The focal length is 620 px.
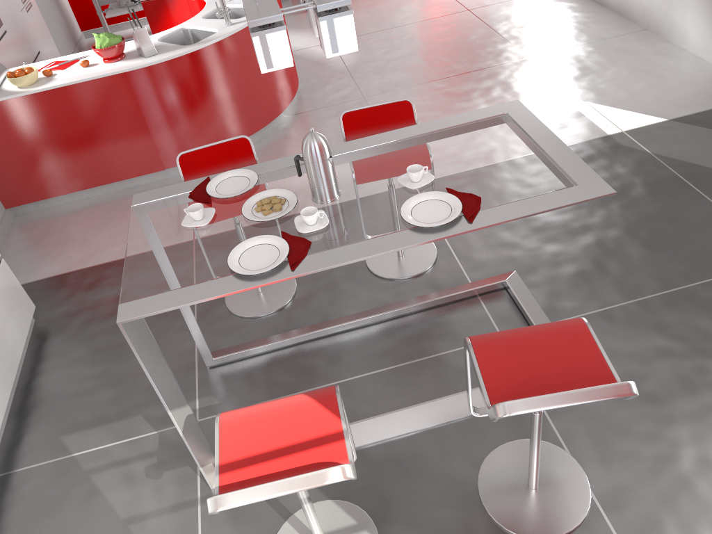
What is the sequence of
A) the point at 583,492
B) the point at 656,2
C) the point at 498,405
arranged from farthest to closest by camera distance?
the point at 656,2 > the point at 583,492 > the point at 498,405

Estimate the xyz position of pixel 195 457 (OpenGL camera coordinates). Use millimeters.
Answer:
(-635, -757, -2445)

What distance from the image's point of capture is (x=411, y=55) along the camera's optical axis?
5849 mm

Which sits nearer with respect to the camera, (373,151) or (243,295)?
(373,151)

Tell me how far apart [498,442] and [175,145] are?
3.23 metres

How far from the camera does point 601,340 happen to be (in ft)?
9.45

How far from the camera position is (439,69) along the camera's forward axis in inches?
217

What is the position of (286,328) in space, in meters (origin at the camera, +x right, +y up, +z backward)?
(-0.37, -0.33, -3.27)

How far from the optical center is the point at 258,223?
227 cm

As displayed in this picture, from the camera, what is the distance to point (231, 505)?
1582 millimetres

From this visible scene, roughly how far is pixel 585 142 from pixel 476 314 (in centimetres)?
180

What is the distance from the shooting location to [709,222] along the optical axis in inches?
133

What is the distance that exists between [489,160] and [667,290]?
135 cm

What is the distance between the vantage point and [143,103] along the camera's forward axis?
170 inches

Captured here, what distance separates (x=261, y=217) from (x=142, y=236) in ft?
1.49

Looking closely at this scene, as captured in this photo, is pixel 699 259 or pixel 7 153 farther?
pixel 7 153

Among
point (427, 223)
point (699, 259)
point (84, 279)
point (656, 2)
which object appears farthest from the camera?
point (656, 2)

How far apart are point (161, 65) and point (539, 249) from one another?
9.14 ft

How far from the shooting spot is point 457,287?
10.7 feet

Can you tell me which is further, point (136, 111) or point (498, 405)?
point (136, 111)

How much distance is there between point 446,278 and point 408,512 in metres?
1.36

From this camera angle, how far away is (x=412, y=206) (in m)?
2.19

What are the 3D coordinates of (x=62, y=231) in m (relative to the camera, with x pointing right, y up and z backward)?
(-2.08, 0.25, -4.38)
